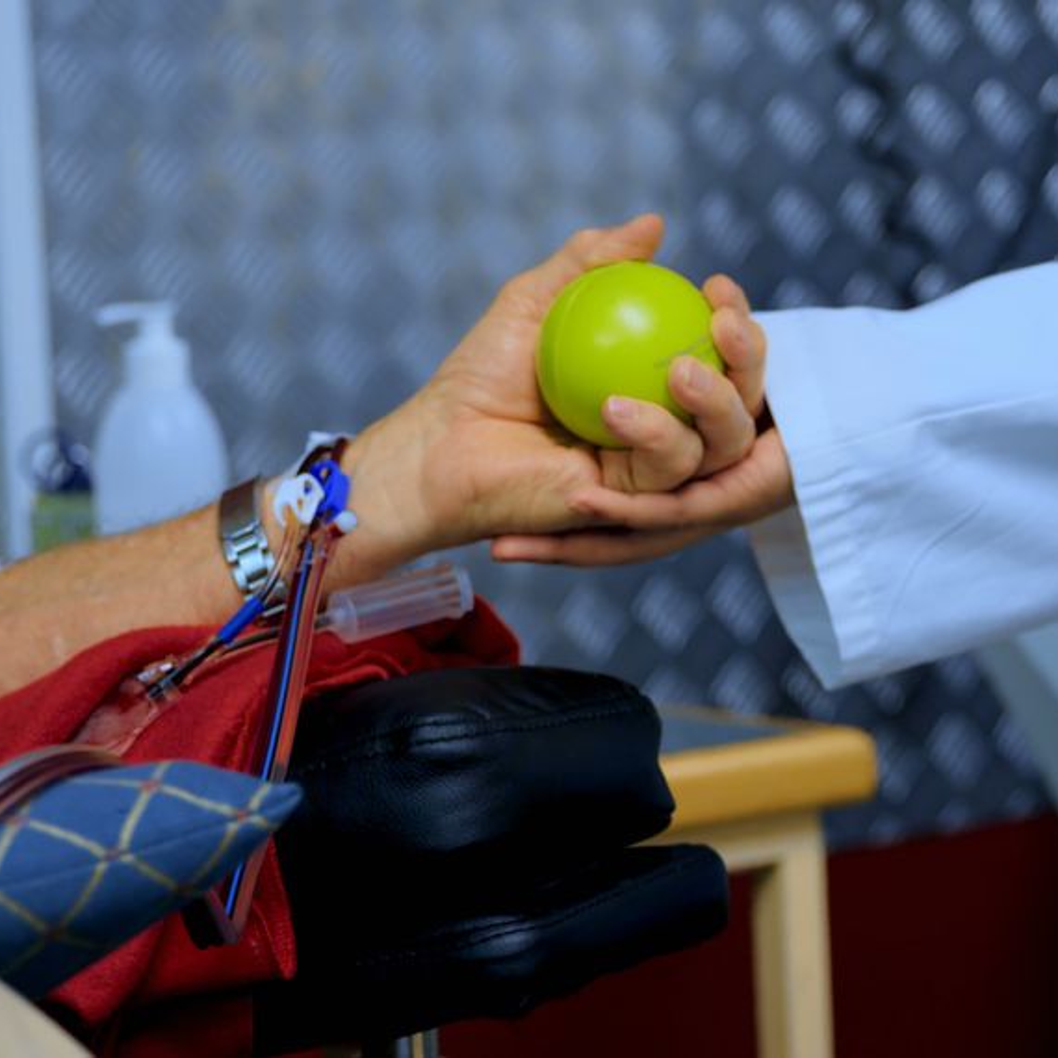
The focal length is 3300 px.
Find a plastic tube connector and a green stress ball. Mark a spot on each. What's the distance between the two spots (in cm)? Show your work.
Plastic tube connector: pixel (398, 604), depth ≈ 123.5 cm
Green stress ball: pixel (620, 344), depth ≈ 125.5 cm
Gap across the image ≈ 12.8 cm
Depth gap = 125.5 − 123.5 = 2.0 cm
Total distance = √(gap across the image² + depth gap²) = √(12.8² + 2.0²) = 13.0 cm
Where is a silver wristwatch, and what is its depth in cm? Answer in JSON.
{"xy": [244, 537], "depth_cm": 127.3}
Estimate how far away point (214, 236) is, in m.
1.857
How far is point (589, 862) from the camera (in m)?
1.134
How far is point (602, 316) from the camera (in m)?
1.268
